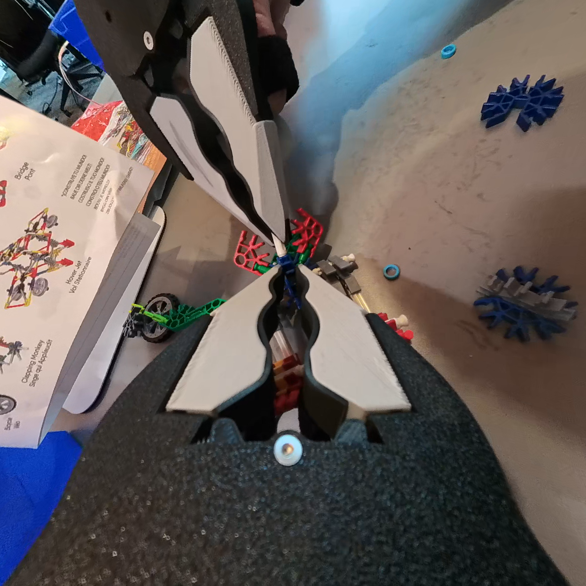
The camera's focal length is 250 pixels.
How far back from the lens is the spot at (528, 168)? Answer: It's about 14.4 centimetres away.
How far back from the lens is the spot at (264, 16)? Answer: It's about 11.7 centimetres away.
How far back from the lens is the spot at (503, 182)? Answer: It's about 14.7 centimetres away.
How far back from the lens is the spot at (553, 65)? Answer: It's about 15.4 centimetres away.
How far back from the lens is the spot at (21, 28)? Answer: It's about 215.9 centimetres away.
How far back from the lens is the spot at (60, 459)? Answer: It's about 19.4 centimetres away.
